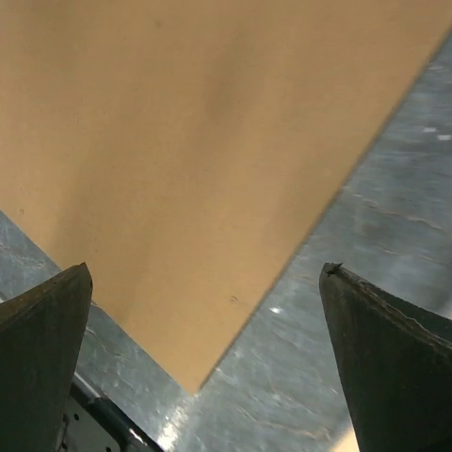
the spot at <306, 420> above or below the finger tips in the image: below
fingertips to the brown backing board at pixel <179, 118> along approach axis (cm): 14
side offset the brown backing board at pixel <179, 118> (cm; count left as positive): 2
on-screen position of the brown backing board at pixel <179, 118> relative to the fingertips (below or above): above
